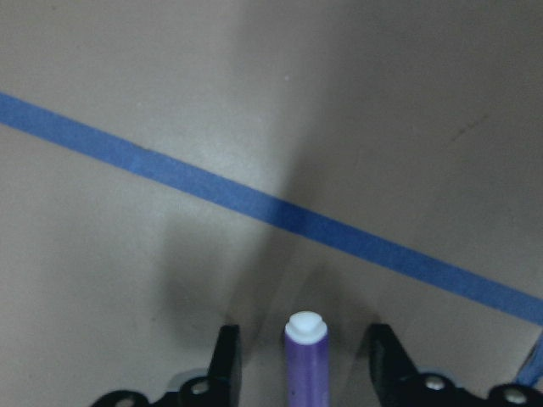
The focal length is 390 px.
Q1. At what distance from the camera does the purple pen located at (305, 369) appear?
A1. Approximately 141 millimetres.

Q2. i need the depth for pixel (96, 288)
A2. Approximately 147 millimetres.

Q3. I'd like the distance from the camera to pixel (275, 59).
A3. Approximately 128 millimetres.

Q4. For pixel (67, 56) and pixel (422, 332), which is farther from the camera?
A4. Pixel (422, 332).

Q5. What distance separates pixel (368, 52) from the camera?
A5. Approximately 127 millimetres.

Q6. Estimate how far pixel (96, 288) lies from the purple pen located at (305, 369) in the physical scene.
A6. Approximately 83 millimetres.

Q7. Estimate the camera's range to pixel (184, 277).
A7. Approximately 146 millimetres.

